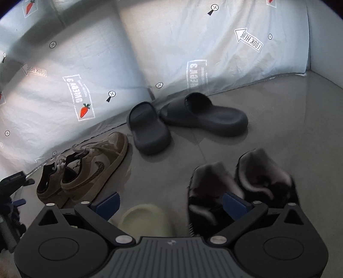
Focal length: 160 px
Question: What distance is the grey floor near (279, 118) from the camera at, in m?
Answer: About 0.371 m

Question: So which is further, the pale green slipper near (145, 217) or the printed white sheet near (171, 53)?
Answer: The printed white sheet

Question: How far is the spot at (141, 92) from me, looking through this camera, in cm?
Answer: About 55.7 cm

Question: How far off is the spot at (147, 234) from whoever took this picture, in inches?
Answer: About 9.1 in

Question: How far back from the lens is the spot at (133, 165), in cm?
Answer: About 40.4 cm

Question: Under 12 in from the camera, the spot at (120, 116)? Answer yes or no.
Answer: No

